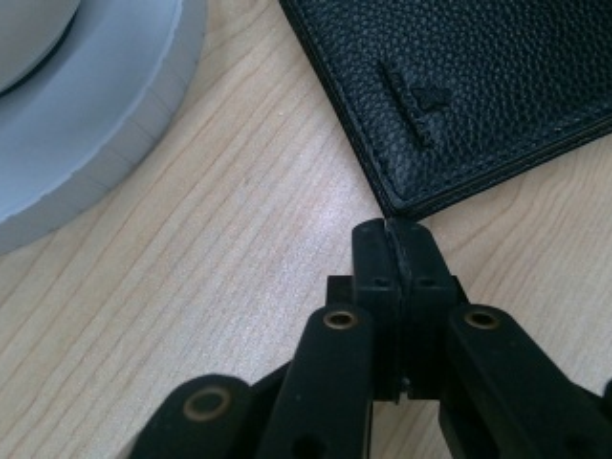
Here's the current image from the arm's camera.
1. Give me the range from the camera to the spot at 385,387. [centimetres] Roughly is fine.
8
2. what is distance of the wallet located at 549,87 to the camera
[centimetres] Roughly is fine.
12
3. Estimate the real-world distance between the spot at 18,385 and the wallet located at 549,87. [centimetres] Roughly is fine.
17
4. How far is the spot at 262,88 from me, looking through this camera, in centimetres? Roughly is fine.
13
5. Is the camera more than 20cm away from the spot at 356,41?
no
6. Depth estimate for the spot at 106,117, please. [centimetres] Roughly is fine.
12
